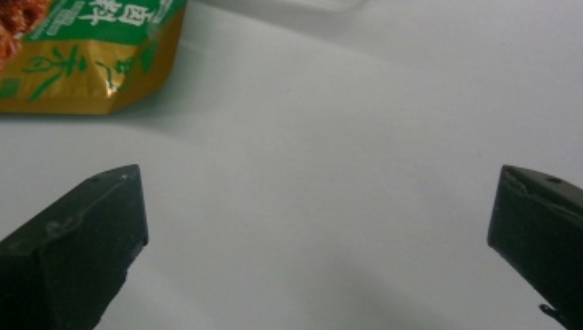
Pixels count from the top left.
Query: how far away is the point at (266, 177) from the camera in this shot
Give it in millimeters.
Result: I'd estimate 173mm.
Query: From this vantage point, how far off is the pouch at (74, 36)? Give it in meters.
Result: That's 0.225m.
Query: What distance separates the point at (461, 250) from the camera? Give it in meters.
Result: The camera is 0.148m from the point at (461, 250).
